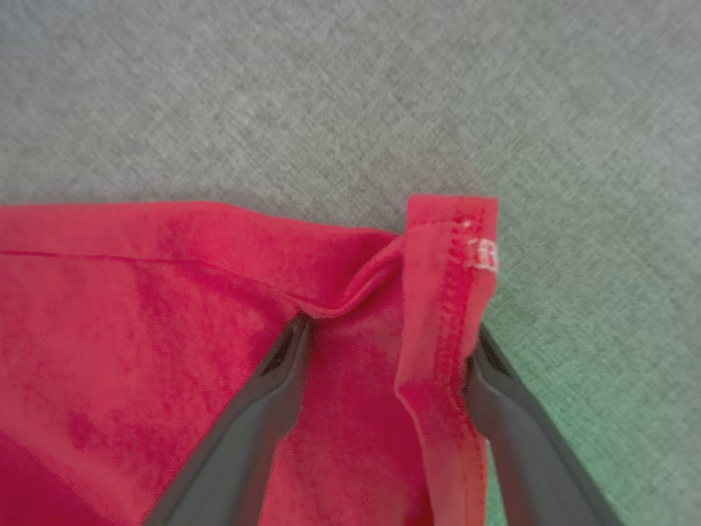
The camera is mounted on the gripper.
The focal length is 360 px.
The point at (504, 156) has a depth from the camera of 4 inches.
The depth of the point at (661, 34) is 3 inches.
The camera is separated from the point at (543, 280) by 4 inches.
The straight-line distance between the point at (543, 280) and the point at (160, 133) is 4 inches.
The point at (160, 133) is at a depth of 4 inches.
